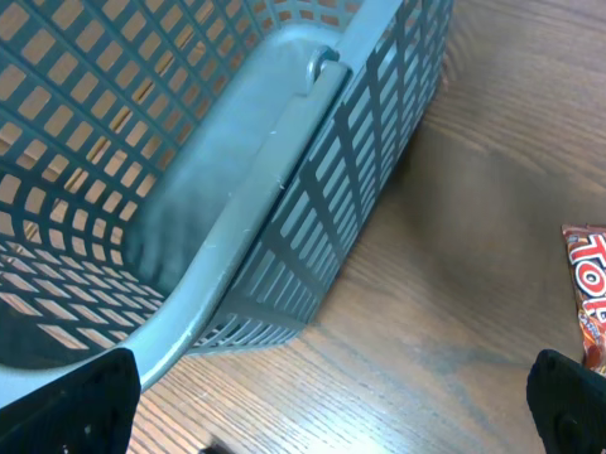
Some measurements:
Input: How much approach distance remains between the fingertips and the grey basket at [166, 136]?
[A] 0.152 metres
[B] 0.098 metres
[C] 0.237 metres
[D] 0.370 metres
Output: [D]
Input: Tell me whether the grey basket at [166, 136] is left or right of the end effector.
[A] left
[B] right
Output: [A]
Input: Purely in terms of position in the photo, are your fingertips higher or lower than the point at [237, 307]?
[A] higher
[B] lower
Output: [B]
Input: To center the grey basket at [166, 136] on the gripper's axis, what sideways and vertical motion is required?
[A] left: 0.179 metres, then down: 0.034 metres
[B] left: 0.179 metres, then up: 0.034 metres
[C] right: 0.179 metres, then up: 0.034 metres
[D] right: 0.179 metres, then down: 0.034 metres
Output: [A]
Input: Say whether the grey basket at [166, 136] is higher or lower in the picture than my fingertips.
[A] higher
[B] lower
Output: [A]
